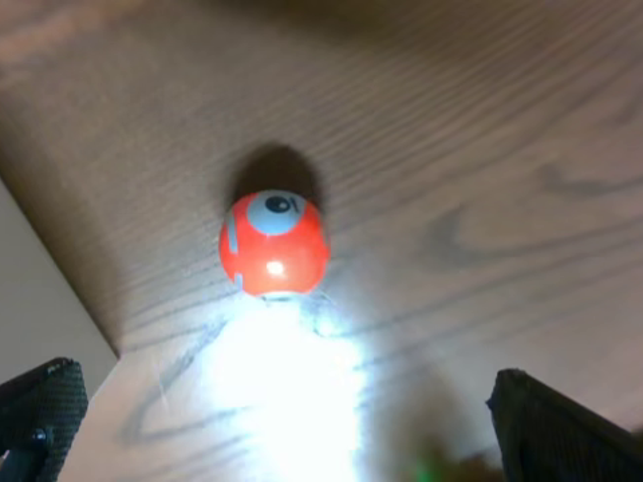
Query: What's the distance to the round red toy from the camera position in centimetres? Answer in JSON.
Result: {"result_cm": 20.8}
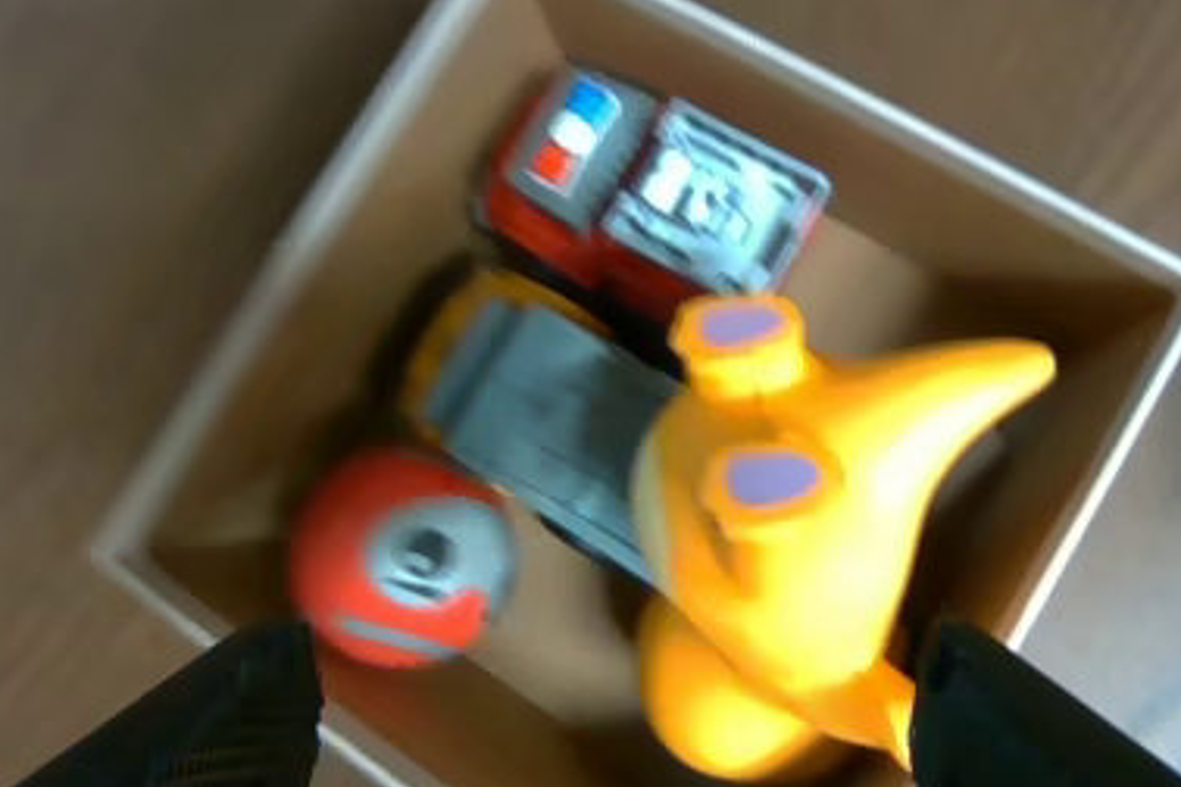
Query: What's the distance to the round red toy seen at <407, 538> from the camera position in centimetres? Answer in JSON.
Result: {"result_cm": 25.0}
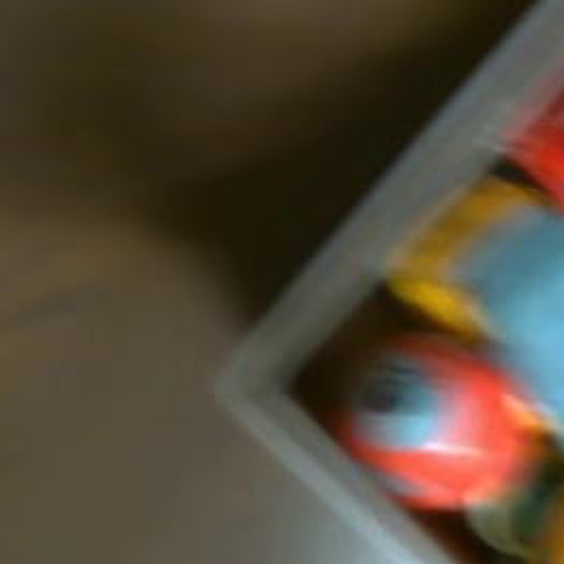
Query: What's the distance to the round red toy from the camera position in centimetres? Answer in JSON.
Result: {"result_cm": 21.8}
